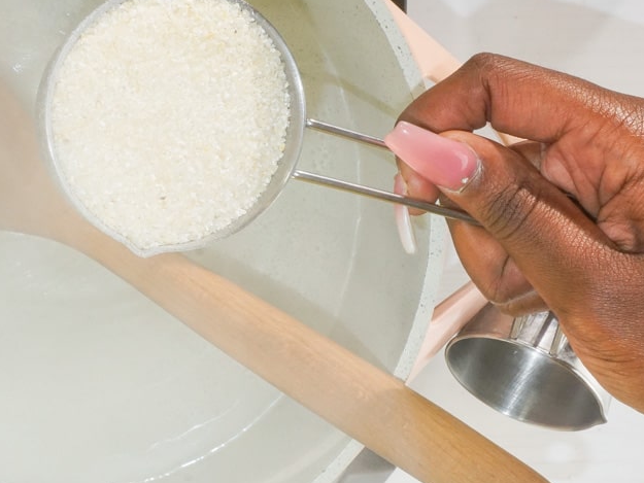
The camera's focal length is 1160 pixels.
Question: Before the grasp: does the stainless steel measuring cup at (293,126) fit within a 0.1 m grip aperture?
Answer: yep

